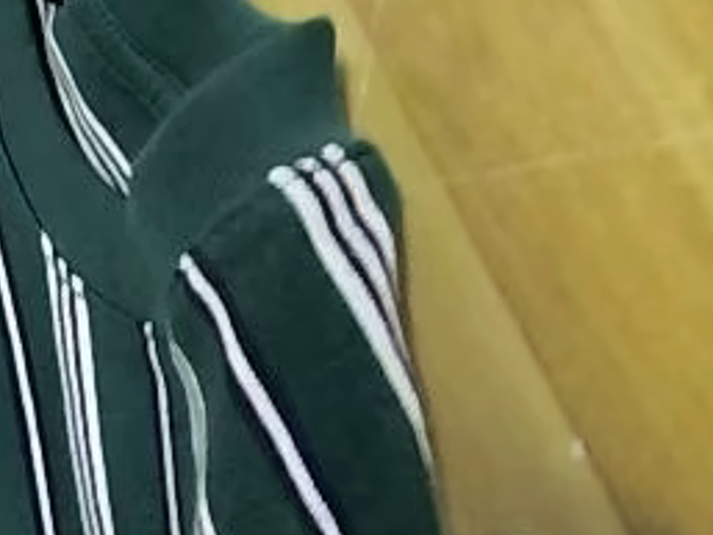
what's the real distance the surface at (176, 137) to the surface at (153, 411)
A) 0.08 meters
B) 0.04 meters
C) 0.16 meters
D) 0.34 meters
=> B
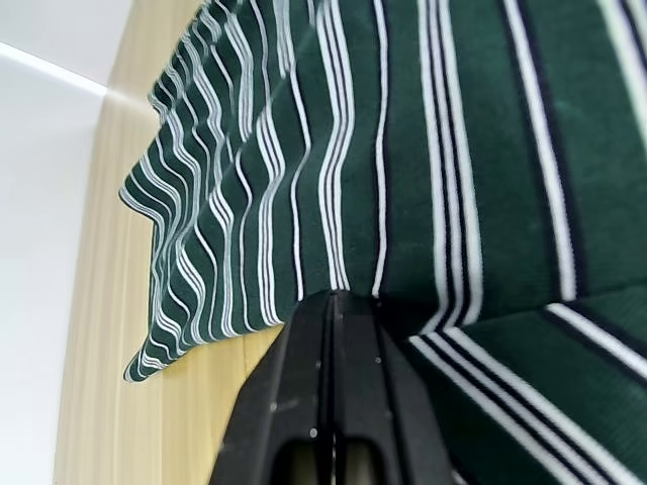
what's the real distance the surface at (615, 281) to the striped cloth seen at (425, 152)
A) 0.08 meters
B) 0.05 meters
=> B
